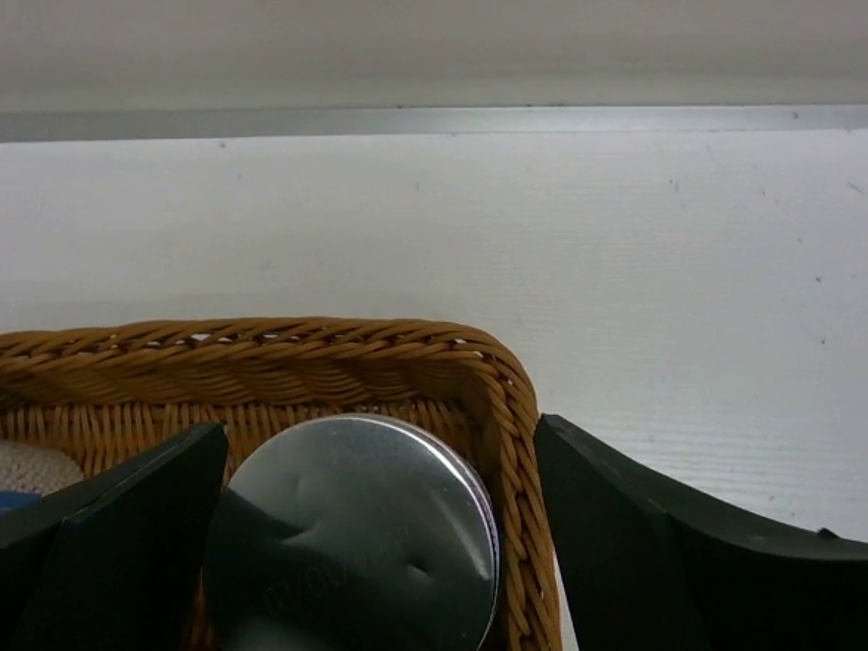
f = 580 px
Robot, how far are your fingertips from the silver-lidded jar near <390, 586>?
Something like 0.041 m.
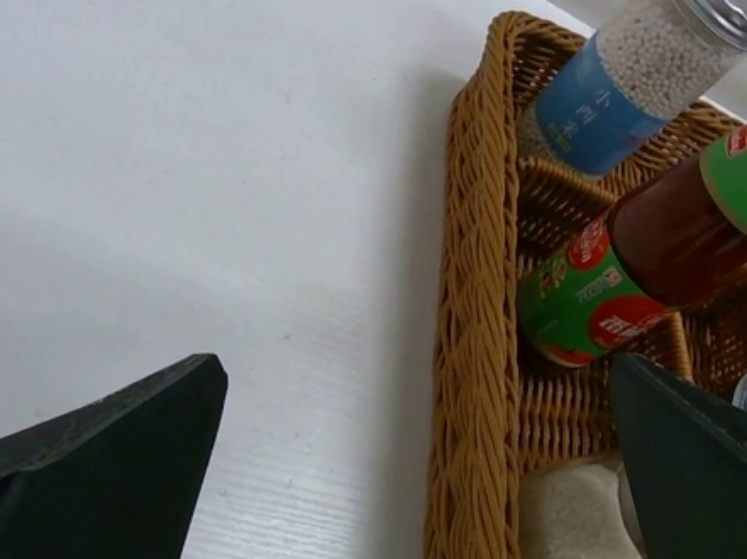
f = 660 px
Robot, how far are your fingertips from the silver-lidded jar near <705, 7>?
Something like 0.223 m.
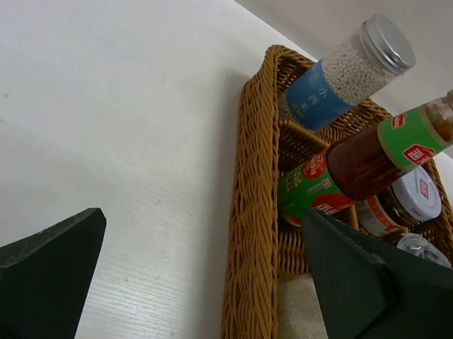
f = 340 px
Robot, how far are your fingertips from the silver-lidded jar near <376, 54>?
Something like 0.233 m.
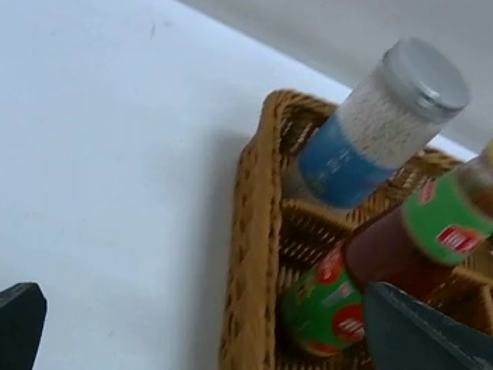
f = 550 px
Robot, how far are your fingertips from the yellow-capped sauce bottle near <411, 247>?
Something like 0.156 m.
